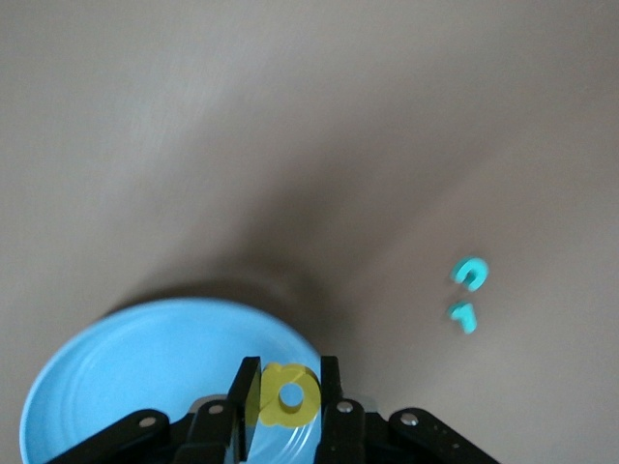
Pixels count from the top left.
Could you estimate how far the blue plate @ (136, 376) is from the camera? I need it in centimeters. About 25.1 centimeters.
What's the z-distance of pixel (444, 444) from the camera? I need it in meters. 0.098 meters.
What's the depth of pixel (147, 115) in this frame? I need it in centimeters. Roughly 21.6 centimeters from the viewpoint.
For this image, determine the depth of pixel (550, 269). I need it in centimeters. It's about 29.9 centimeters away.
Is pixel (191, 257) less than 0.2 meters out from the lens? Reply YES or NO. NO.
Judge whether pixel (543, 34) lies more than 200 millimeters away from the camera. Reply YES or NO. YES.
